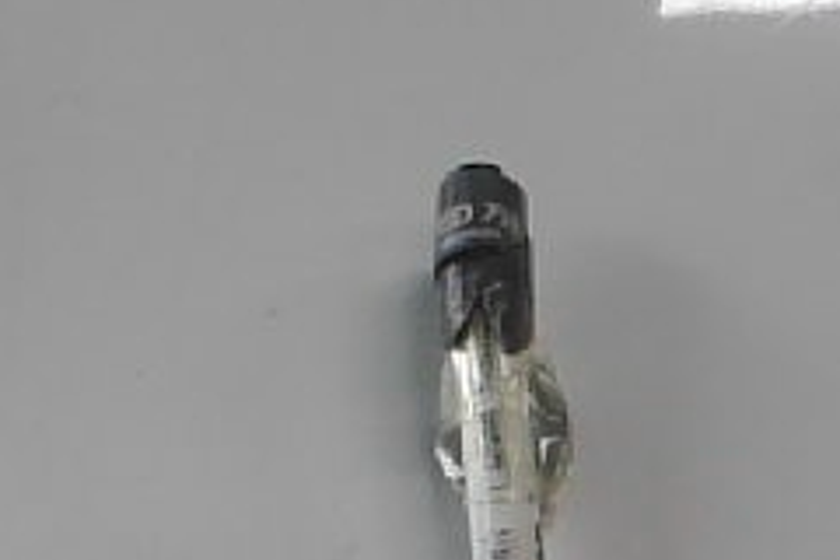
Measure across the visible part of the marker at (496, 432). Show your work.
Real size ≈ 2.9 cm
Opposite edges: (439, 432), (568, 432)
Size in pixels = 568 - 439 = 129 px
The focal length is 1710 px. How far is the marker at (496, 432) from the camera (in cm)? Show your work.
Distance from the camera = focal length × real size / size in pixels = 1710 × 2.9 / 129 = 38.4 cm
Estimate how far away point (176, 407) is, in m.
0.387
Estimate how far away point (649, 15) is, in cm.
41.0
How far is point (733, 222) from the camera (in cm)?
39.7
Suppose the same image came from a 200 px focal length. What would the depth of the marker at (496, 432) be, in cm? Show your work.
Distance from the camera = focal length × real size / size in pixels = 200 × 2.9 / 129 = 4.5 cm
